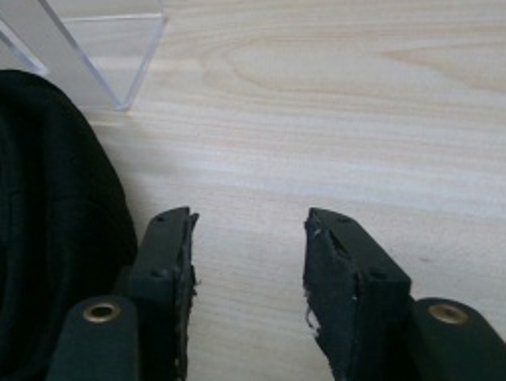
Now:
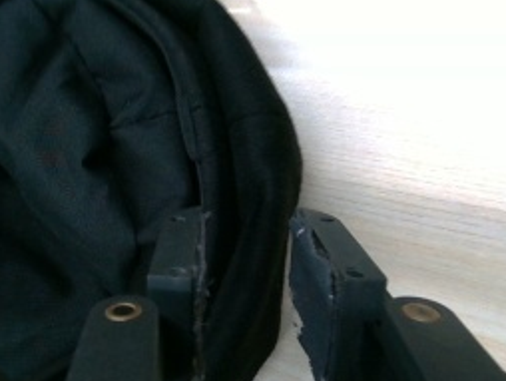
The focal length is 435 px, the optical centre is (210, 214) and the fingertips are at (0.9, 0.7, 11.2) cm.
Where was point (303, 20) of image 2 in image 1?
[178, 133]
